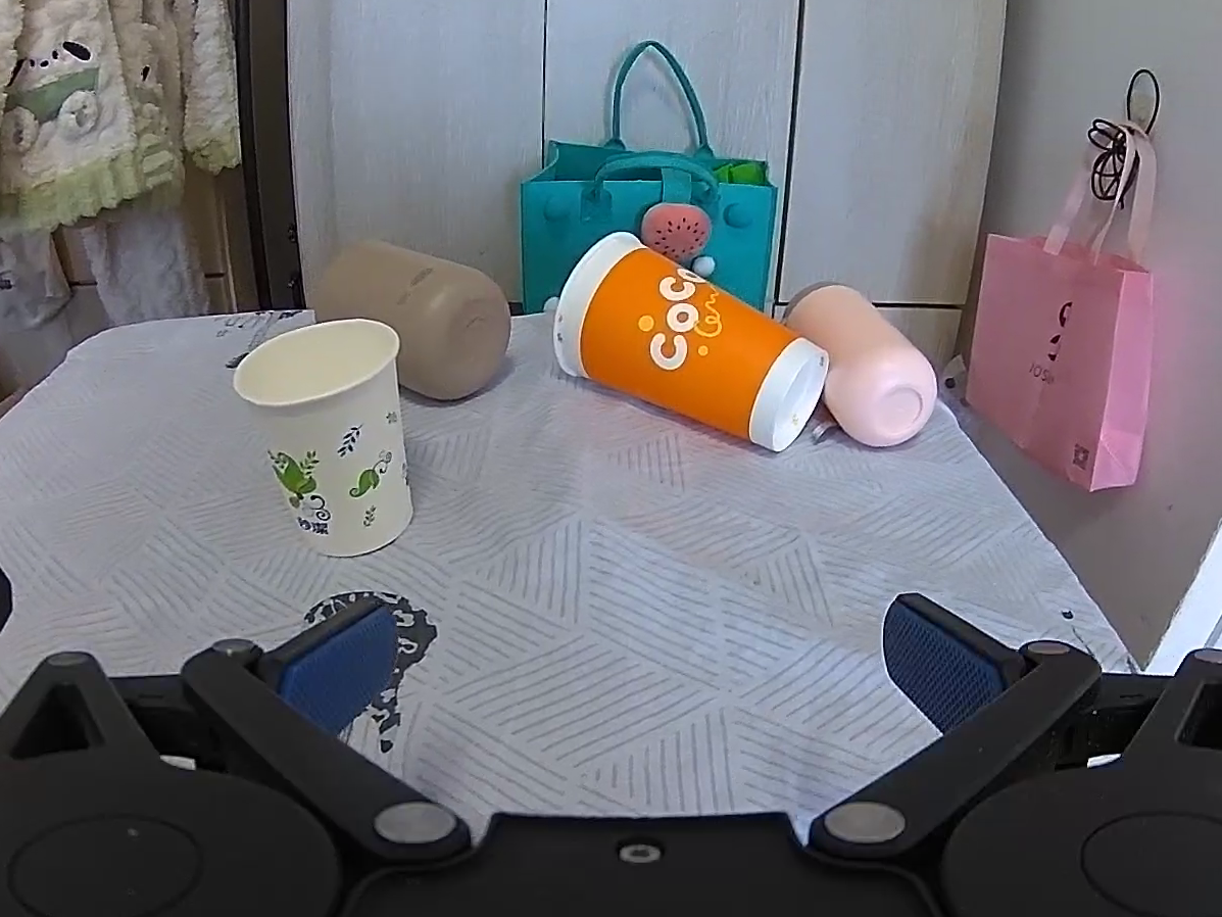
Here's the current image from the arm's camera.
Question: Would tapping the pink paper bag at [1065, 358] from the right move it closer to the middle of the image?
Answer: Yes.

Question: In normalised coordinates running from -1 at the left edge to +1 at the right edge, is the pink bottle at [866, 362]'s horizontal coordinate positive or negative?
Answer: Positive.

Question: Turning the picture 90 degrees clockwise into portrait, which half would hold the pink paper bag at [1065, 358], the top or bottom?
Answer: Bottom.

